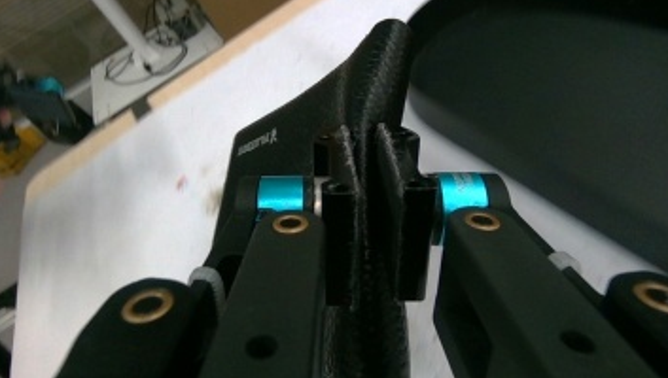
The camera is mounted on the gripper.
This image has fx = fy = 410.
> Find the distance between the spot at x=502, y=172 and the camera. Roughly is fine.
~8 inches
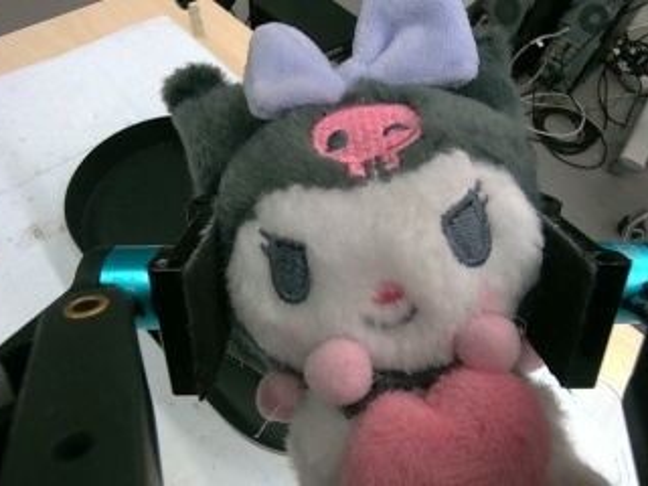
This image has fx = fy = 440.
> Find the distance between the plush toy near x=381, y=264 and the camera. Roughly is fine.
~3 inches
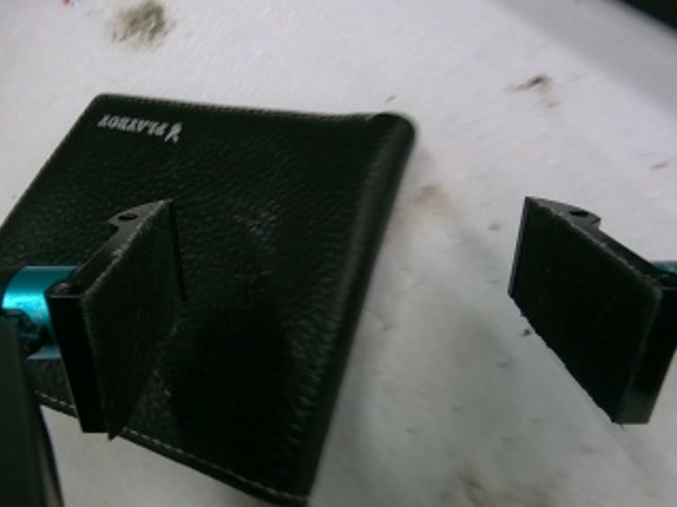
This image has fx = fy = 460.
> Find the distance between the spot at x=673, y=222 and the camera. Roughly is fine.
~4 inches
